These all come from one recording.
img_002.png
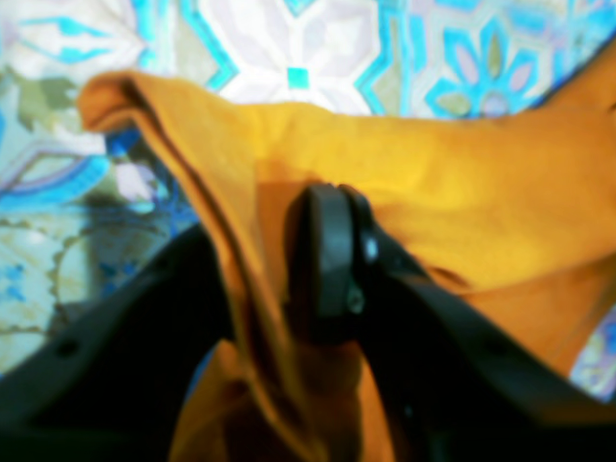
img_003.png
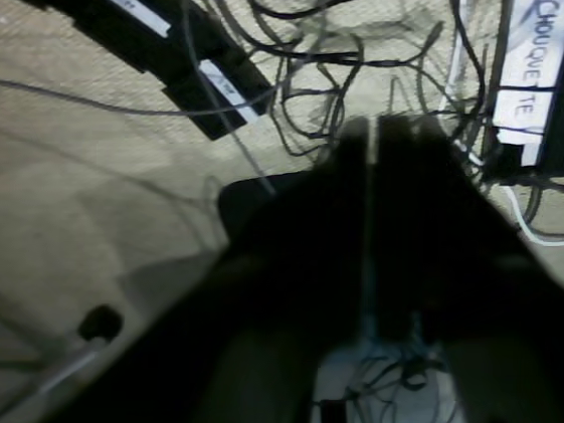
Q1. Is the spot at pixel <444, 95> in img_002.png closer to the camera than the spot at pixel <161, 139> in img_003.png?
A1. yes

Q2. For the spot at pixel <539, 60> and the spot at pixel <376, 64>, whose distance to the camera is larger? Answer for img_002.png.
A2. the spot at pixel <539, 60>

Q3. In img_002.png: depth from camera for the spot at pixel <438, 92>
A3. 13.7 cm

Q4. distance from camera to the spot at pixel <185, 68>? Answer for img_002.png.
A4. 10.1 cm

